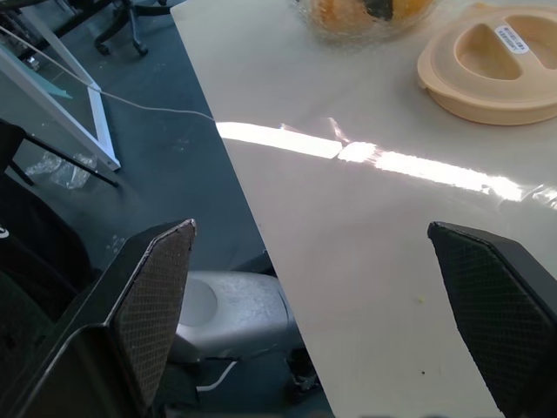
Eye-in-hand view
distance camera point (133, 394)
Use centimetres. That's 6.3 cm.
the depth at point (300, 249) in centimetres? Somewhere near 26.0 cm.
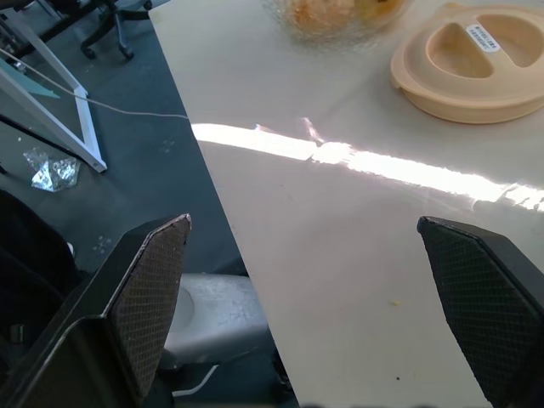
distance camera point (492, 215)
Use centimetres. That's 22.1 cm.
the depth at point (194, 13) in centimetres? Somewhere near 48.4 cm.
